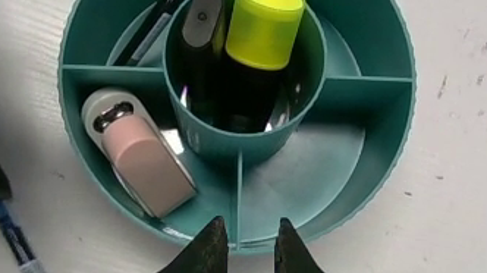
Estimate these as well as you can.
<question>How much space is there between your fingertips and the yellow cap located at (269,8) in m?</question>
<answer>0.095m</answer>
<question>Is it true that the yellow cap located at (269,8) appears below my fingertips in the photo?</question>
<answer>no</answer>
